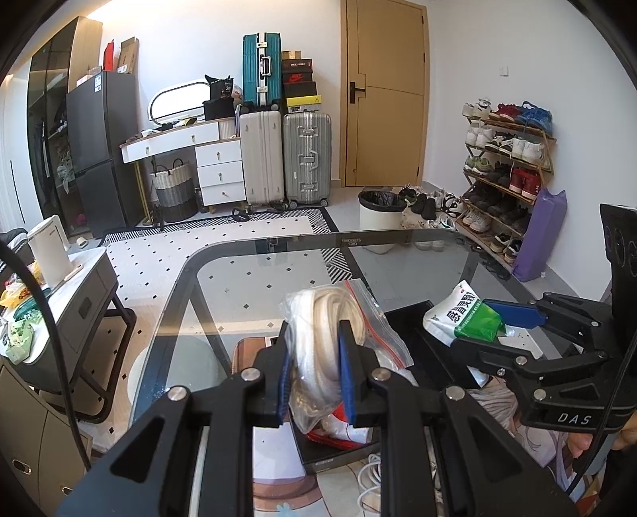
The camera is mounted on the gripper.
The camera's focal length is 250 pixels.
**I need to know which of point (329, 269) and point (350, 335) is farther from the camera.**
Point (329, 269)

**What's the camera's distance to point (342, 152)? A rough figure will do.**
Approximately 2.1 metres

**How far is point (313, 141) from me, looking through this camera? A rough figure will do.**
Approximately 1.6 metres

**Estimate the camera's range to point (393, 166). A rough figure will do.**
Approximately 2.3 metres

**Let me know the depth of point (120, 215). A rough figure will do.**
Approximately 1.5 metres

